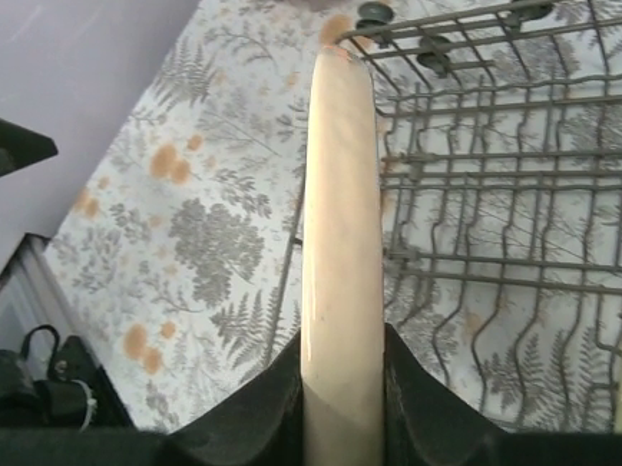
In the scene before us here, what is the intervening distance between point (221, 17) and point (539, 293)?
0.526 metres

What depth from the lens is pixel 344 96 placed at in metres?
0.108

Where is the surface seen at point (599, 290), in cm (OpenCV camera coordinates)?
(19.6, 3.9, 36.7)

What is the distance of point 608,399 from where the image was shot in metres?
0.348

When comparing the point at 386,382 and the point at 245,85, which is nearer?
the point at 386,382

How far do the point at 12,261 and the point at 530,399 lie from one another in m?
0.770

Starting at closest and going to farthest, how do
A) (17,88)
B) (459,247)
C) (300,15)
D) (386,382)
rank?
(386,382), (459,247), (300,15), (17,88)

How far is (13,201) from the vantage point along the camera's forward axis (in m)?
0.810

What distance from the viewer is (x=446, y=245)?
0.447 m

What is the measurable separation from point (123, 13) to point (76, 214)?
271 millimetres

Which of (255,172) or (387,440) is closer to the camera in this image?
(387,440)

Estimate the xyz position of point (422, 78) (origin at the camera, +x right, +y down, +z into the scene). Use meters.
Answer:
(0.095, -0.132, 0.482)

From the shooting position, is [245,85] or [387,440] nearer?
[387,440]

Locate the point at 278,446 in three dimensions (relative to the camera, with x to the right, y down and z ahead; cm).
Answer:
(-0.4, 2.7, 7.2)

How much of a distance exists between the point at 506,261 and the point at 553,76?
5.79 inches

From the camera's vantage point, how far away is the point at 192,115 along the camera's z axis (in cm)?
69.8

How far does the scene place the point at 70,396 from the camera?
2.064 ft

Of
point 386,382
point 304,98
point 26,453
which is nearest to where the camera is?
point 26,453

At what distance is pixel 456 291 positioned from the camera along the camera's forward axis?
43.2 cm

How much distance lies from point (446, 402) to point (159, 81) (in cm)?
74.4

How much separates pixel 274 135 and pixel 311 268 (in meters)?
0.518

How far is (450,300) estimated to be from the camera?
0.434m

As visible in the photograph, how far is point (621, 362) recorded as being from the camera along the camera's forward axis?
350 mm
